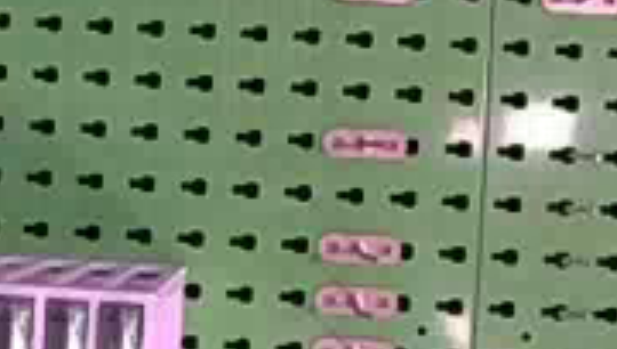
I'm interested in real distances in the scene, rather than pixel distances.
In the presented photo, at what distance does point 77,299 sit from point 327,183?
0.259 meters

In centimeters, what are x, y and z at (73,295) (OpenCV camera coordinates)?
(-17.7, 9.1, 55.2)

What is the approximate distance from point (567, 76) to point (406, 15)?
163mm

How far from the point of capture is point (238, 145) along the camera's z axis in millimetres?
702

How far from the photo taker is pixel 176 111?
700 millimetres

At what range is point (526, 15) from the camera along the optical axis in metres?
0.705

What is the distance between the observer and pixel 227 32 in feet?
2.294

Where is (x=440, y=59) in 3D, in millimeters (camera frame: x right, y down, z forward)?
(124, -110, 704)

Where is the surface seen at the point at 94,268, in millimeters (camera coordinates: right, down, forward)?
(-197, 86, 672)

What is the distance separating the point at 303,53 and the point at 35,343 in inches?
13.74

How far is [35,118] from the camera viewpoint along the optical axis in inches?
27.38

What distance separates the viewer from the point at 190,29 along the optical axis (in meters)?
0.701

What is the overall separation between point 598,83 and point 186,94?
1.281 feet

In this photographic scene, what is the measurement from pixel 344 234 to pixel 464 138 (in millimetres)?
145

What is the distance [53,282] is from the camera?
1.896 feet

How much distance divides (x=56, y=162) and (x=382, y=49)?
1.079 feet

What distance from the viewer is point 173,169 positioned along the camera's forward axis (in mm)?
702

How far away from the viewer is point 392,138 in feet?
2.314
